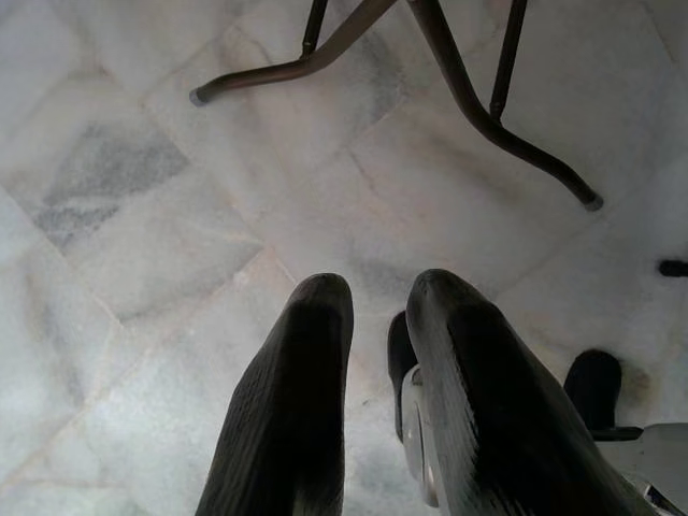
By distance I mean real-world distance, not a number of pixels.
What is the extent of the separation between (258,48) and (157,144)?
0.221m

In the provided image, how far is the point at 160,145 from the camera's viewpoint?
68.9cm

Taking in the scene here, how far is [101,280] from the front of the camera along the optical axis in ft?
2.215

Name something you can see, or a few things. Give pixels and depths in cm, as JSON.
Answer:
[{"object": "pale marble floor", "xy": [139, 216], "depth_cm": 68.1}]

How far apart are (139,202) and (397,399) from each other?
0.494m

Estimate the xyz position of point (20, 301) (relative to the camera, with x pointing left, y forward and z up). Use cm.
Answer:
(50.9, 67.8, -6.8)

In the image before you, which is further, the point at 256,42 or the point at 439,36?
the point at 256,42

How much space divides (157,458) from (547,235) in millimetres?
668

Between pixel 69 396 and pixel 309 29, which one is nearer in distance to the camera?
pixel 309 29

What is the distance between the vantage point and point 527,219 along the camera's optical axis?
653 millimetres

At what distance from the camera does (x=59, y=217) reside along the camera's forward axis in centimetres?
68.8

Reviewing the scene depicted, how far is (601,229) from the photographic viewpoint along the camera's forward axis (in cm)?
65.4

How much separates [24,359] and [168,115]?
0.438m

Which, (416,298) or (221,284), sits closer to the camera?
(416,298)

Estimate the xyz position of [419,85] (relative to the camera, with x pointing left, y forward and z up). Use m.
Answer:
(-0.111, 0.675, 0.267)

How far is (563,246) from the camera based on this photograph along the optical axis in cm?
65.2

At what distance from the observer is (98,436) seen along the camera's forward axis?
2.139 feet

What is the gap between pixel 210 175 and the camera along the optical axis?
67.9 cm
